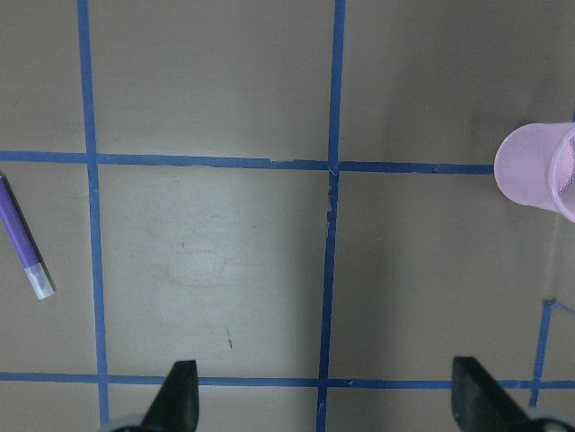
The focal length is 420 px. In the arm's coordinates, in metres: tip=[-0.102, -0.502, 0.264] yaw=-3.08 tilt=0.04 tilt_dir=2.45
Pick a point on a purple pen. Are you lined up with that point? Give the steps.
Purple pen: at (22, 238)
Going straight down, the gripper lands at: (295, 235)
Offset right in the picture ≈ -0.276 m
Offset up in the picture ≈ 0.006 m
Picture right, in the arm's axes = (cos(yaw), sin(yaw)) = (cos(-3.08), sin(-3.08)) = (-0.998, -0.062)
Picture up, in the arm's axes = (-sin(yaw), cos(yaw)) = (0.062, -0.998)
Move = offset right × picture right + offset up × picture up = -0.276 × (-0.998, -0.062) + 0.006 × (0.062, -0.998) = (0.276, 0.011) m
Target = tip + move = (-0.102, -0.502) + (0.276, 0.011) = (0.174, -0.491) m
Distance to move = √(0.276² + 0.011²) = 0.276 m
Lined up (within 0.02 m)? 0.276 ≥ 0.02, so no
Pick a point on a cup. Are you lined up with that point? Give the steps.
Cup: at (535, 170)
Going straight down, the gripper lands at: (295, 235)
Offset right in the picture ≈ 0.199 m
Offset up in the picture ≈ 0.065 m
Picture right, in the arm's axes = (cos(yaw), sin(yaw)) = (cos(-3.08), sin(-3.08)) = (-0.998, -0.062)
Picture up, in the arm's axes = (-sin(yaw), cos(yaw)) = (0.062, -0.998)
Move = offset right × picture right + offset up × picture up = 0.199 × (-0.998, -0.062) + 0.065 × (0.062, -0.998) = (-0.195, -0.077) m
Target = tip + move = (-0.102, -0.502) + (-0.195, -0.077) = (-0.297, -0.579) m
Distance to move = √((-0.195)² + (-0.077)²) = 0.210 m
Lined up (within 0.02 m)? 0.210 ≥ 0.02, so no
